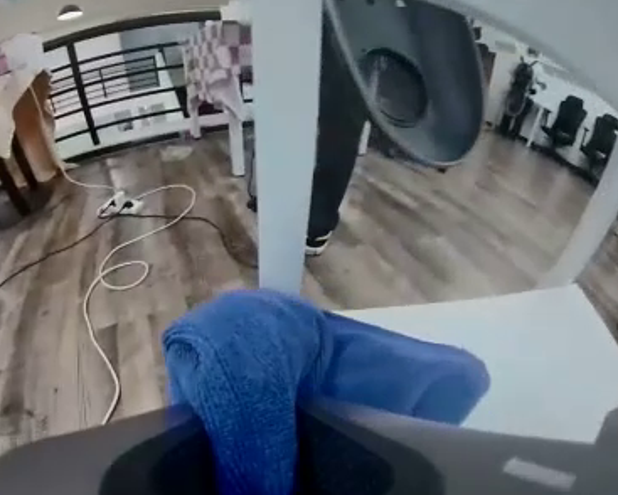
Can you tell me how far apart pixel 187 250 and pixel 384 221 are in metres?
0.80

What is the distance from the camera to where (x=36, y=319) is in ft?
1.64

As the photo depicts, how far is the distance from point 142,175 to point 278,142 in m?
1.51

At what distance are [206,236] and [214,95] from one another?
2.101 feet

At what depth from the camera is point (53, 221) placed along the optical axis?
2.851 ft

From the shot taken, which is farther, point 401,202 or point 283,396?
point 401,202

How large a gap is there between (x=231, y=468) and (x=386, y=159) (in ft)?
6.20

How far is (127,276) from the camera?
2.269 ft

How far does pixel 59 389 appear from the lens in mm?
384

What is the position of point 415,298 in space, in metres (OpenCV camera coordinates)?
(0.331, 0.154, 0.766)

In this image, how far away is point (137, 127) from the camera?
1723 millimetres

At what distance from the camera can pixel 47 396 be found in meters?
0.36

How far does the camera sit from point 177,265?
0.76 metres

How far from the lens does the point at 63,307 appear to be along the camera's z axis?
0.56 m

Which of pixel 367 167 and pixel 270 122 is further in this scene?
pixel 367 167

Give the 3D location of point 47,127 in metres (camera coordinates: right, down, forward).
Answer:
(-1.585, -0.821, 1.029)
